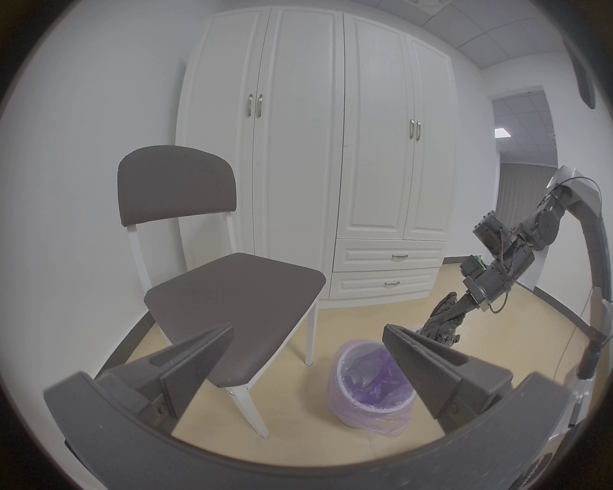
1. The spot at <396, 337> is how far from the camera in mm? Tell me briefly.
Estimated at 74 millimetres.
2. The spot at <340, 283> is how far from the camera in mm? Tell me briefly.
Estimated at 904 millimetres.
3. The spot at <187, 213> is how far from the camera in mm? Tell me briefly.
Estimated at 424 millimetres.
4. The spot at <297, 146> is how far from the camera in mm? Tell me briefly.
Estimated at 657 millimetres.
5. The spot at <177, 238> is how far from the camera in mm? Tell me briefly.
Estimated at 931 millimetres.
6. The spot at <382, 241> is how far from the camera in mm? Tell me briefly.
Estimated at 837 millimetres.
